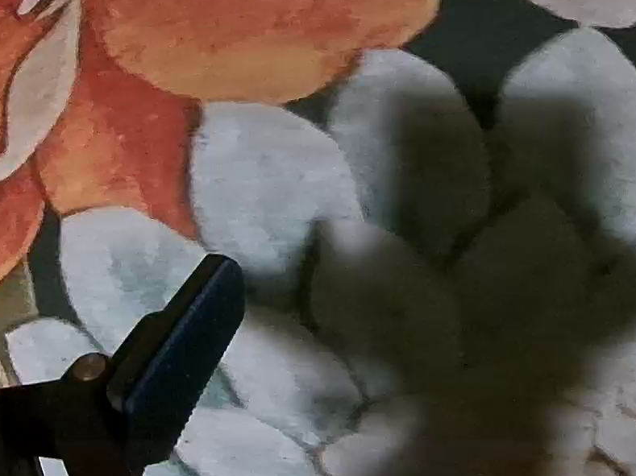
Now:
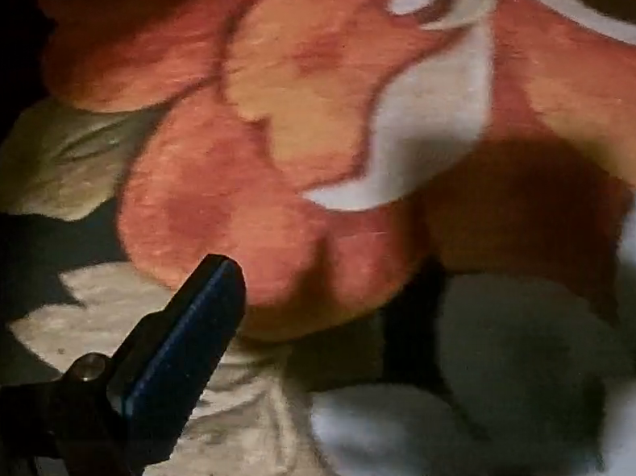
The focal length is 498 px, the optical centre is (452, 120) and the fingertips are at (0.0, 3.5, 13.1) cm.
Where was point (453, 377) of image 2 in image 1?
[79, 308]
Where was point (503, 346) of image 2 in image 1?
[113, 274]
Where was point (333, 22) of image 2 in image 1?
out of view
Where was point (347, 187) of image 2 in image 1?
out of view
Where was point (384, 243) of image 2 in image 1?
[20, 201]
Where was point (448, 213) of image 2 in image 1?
[54, 166]
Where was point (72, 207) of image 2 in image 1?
out of view
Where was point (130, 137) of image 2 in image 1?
out of view
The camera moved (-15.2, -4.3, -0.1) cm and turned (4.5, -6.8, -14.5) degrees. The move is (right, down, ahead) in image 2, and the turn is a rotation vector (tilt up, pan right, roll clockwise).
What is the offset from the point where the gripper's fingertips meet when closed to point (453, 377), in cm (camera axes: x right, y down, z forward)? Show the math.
Match in image 1: (79, 308)
Lens distortion: too large to triangulate
Estimated depth ≈ 16.6 cm
Right of the camera ≈ 0.0 cm
Down from the camera ≈ 9.5 cm
Offset = (right, down, depth) - fingertips = (0.0, 9.5, 16.6) - (0.0, 3.5, 13.1) = (0.0, 6.0, 3.5) cm
Between the fingers? no
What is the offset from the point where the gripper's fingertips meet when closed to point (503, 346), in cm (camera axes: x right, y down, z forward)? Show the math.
Match in image 1: (113, 274)
Lens distortion: too large to triangulate
Estimated depth ≈ 17.2 cm
Right of the camera ≈ 1.9 cm
Down from the camera ≈ 8.5 cm
Offset = (right, down, depth) - fingertips = (1.9, 8.5, 17.2) - (0.0, 3.5, 13.1) = (1.9, 5.0, 4.1) cm
Between the fingers? no
